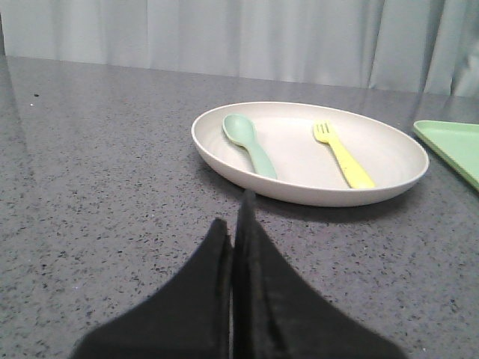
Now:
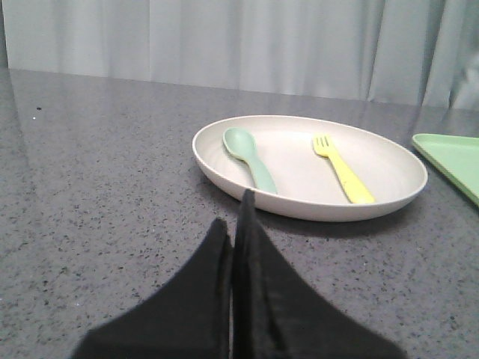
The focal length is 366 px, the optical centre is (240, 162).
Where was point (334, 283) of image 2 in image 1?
[334, 267]
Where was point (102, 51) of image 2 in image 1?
[100, 38]
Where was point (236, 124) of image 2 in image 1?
[236, 111]
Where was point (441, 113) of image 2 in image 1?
[443, 100]
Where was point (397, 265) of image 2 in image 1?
[398, 249]
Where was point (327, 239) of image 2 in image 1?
[327, 224]
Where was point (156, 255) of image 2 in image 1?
[156, 239]
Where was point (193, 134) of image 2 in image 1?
[192, 121]
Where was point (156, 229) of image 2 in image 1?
[155, 214]
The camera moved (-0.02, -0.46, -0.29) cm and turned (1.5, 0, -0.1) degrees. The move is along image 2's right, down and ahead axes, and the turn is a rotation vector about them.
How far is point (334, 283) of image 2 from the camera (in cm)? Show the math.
Match in image 1: (334, 267)
Lens distortion: small
Without the rotation = (334, 267) rotated by (-1.5, 0, 0.1) degrees = (335, 278)
Parallax in y = 278 − 283 = -5 px, too small to triangulate
Estimated depth ≈ 23.5 cm
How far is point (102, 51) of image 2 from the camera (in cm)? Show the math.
Match in image 1: (100, 38)
Lens distortion: small
Without the rotation = (100, 38) rotated by (-1.5, 0, 0.1) degrees = (101, 48)
Parallax in y = 48 − 51 = -3 px, too small to triangulate
Estimated depth ≈ 72.4 cm
